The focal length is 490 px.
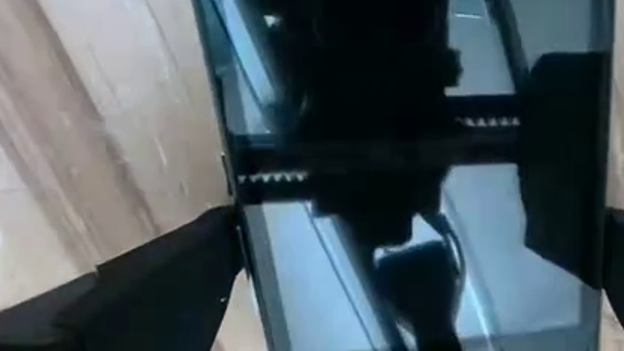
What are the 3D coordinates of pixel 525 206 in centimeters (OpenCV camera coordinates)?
(4.2, 0.6, 9.2)

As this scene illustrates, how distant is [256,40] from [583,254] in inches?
3.02

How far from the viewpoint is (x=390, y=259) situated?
0.322 ft

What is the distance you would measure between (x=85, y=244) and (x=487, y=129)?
0.310 feet

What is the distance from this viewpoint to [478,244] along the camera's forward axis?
3.75 inches

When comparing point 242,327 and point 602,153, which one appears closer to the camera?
point 602,153

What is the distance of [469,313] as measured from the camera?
10.0cm

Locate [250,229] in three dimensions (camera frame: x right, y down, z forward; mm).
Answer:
(-12, 10, 100)

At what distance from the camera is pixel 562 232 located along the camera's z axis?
3.65 inches

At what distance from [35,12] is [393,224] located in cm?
8.9

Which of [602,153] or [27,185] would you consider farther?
[27,185]

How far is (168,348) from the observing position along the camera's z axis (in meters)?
0.08

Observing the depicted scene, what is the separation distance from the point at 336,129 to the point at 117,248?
6.3cm

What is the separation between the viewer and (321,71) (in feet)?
0.29

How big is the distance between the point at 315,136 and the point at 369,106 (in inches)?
0.46

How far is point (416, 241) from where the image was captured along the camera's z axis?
96mm

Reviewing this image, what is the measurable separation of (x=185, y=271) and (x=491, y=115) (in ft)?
0.20

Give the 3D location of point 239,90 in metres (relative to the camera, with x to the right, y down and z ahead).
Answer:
(-0.013, -0.016, 0.091)

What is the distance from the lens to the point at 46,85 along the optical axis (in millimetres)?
115

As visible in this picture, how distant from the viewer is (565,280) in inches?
3.77
